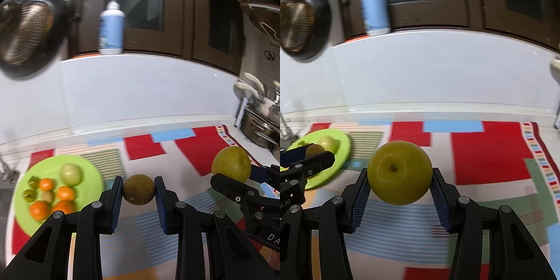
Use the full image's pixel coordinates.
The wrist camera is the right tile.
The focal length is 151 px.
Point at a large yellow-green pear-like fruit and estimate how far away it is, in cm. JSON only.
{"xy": [399, 172], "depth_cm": 9.0}
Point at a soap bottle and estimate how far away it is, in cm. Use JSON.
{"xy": [375, 9], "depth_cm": 27.3}
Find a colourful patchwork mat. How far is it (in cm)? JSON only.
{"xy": [483, 156], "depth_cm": 29.1}
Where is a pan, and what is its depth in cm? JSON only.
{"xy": [303, 29], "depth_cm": 26.4}
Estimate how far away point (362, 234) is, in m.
0.189
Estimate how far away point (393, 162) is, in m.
0.094
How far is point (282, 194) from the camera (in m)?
0.073
